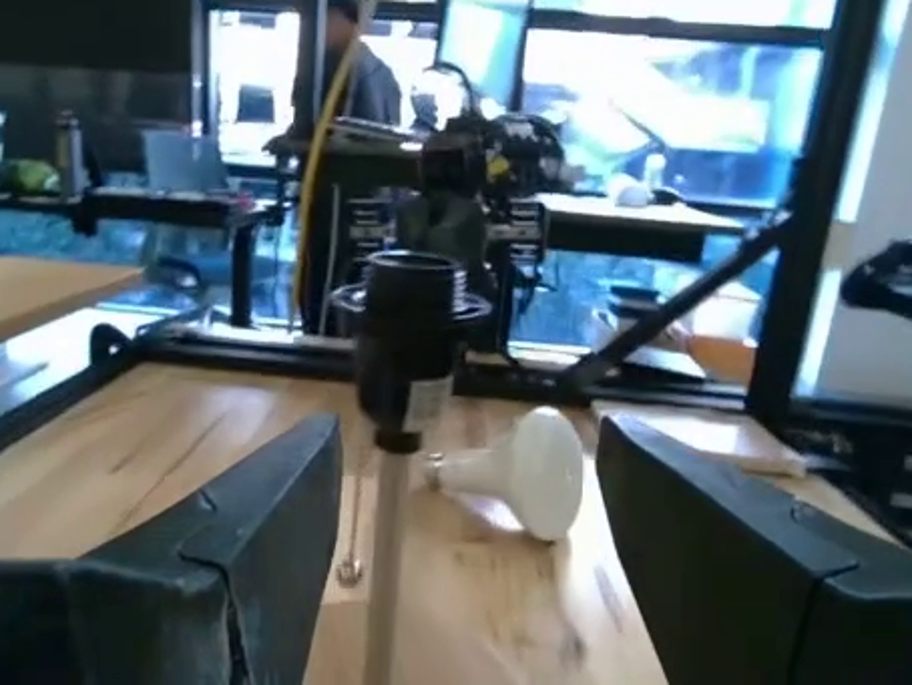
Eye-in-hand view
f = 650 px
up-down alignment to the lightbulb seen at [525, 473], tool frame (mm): down by 196
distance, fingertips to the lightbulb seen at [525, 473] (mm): 366
